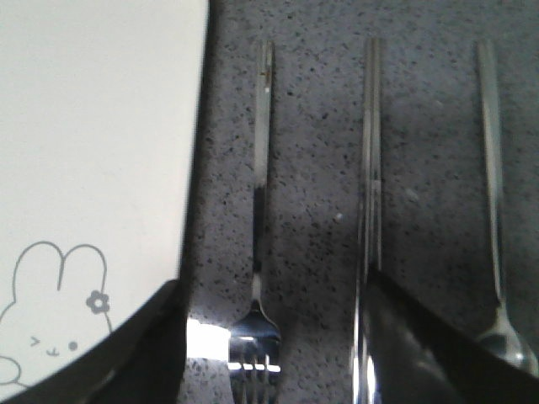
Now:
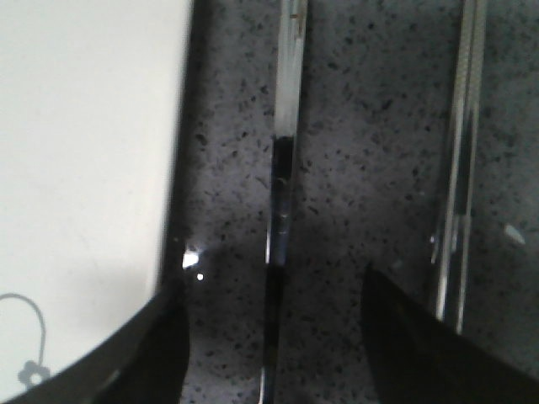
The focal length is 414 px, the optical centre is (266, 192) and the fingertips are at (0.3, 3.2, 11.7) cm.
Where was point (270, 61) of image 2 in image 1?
[252, 92]
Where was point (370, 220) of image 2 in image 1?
[319, 188]
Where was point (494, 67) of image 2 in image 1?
[388, 91]
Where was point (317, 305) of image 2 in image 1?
[287, 245]
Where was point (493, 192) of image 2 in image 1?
[395, 167]
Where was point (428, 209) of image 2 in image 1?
[355, 180]
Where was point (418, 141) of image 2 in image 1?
[346, 137]
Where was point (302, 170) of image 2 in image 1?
[274, 158]
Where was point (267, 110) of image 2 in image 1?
[250, 122]
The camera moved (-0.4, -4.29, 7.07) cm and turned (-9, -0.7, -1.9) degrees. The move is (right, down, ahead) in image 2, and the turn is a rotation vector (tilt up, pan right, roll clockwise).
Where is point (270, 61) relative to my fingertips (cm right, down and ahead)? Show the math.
Match in image 1: (252, 92)
Lens distortion: small
Corrected for the turn = (252, 92) rotated by (9, 0.7, 1.9) degrees = (261, 20)
Parallax in y = 20 − 61 = -41 px
Pixels from centre = 20 − 192 = -172 px
Depth = (focal length × move down − pixels from centre × move ahead) / parallax = (414 × (-4.29) − (-172) × 7.07) / (-41) = (-1776.06 − (-1216.04)) / (-41) = -560.02 / (-41) = 13.7 cm
Right of the camera = (x − centre x) × depth / focal length = (270 − 266) × 13.7 / 414 = 0.1 cm
Down from the camera = (y − centre y) × depth / focal length = (61 − 192) × 13.7 / 414 = -4.3 cm
From the fingertips = (right, down, depth) − fingertips = (0.1, -4.3, 13.7) − (0.3, 3.2, 11.7) = (-0.2, -7.5, 2.0) cm
Would the fingertips close on that exact spot? no
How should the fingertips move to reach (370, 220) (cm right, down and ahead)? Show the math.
Match in image 1: (319, 188)
Lens distortion: small
Corrected for the turn = (319, 188) rotated by (9, 0.7, 1.9) degrees = (326, 124)
Parallax in y = 124 − 220 = -96 px
Pixels from centre = 124 − 192 = -68 px
Depth = (focal length × move down − pixels from centre × move ahead) / parallax = (414 × (-4.29) − (-68) × 7.07) / (-96) = (-1776.06 − (-480.76)) / (-96) = -1295.3 / (-96) = 13.5 cm
Right of the camera = (x − centre x) × depth / focal length = (370 − 266) × 13.5 / 414 = 3.4 cm
Down from the camera = (y − centre y) × depth / focal length = (220 − 192) × 13.5 / 414 = 0.9 cm
From the fingertips = (right, down, depth) − fingertips = (3.4, 0.9, 13.5) − (0.3, 3.2, 11.7) = (3.1, -2.3, 1.8) cm
Would the fingertips close on that exact spot? no
